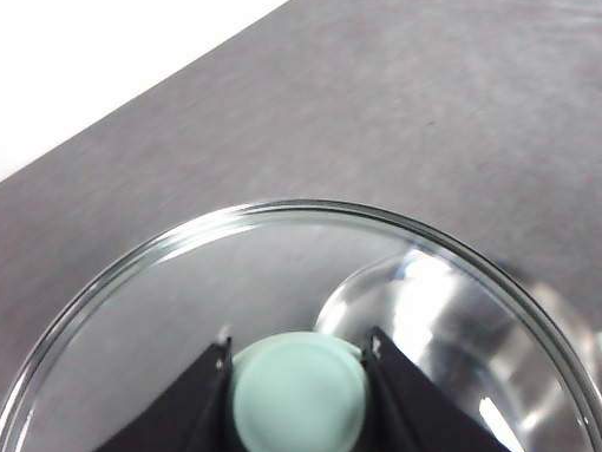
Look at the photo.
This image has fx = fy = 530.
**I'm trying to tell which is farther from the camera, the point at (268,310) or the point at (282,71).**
Farther: the point at (282,71)

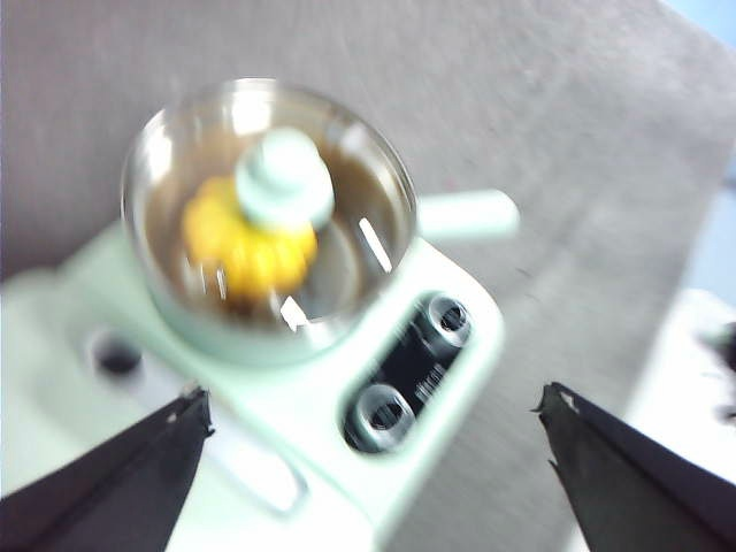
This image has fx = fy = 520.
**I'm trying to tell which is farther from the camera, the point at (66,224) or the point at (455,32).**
Farther: the point at (455,32)

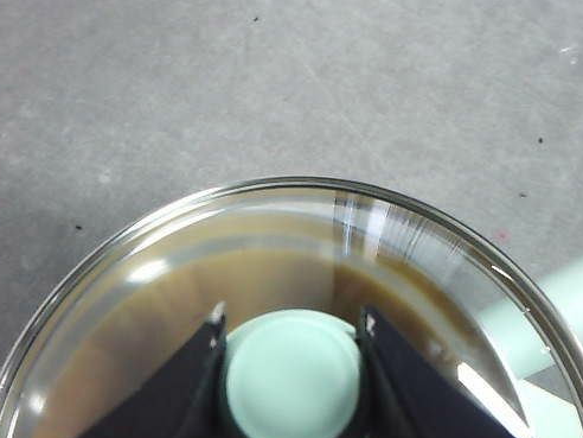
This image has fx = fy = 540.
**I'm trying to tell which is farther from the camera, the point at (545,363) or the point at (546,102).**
Farther: the point at (546,102)

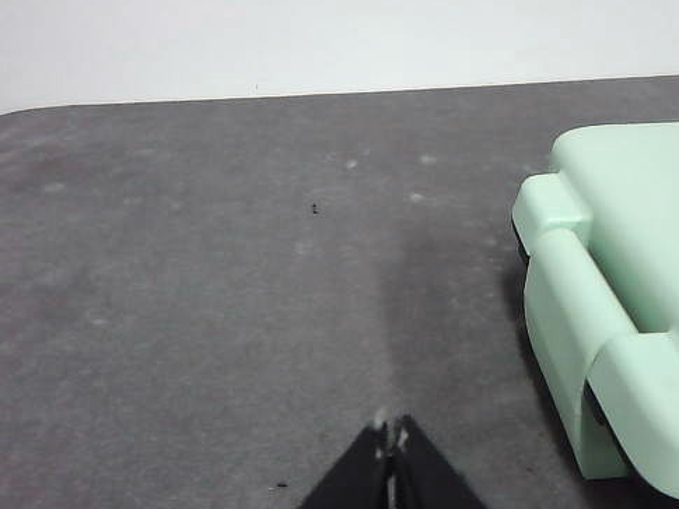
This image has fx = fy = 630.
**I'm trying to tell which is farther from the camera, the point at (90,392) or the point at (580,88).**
Farther: the point at (580,88)

